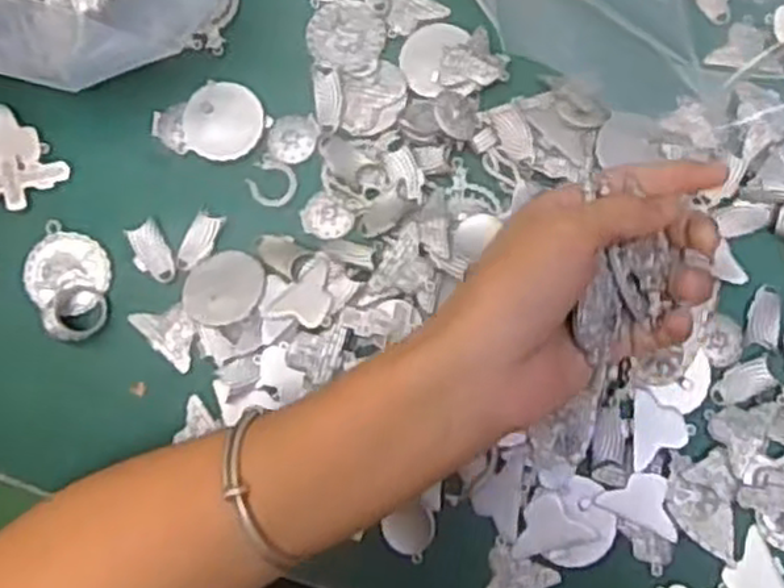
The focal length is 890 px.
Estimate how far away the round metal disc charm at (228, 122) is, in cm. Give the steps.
Opposite edges: (181, 122), (265, 122)
Real span ≈ 3.9 cm
Apparent span = 265 - 181 = 84 px
Depth = focal length × real span / apparent span = 890 × 3.9 / 84 = 41.3 cm
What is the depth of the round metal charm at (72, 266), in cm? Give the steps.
Opposite edges: (47, 223), (47, 307)
Real span ≈ 3.8 cm
Apparent span = 307 - 223 = 84 px
Depth = focal length × real span / apparent span = 890 × 3.8 / 84 = 40.3 cm
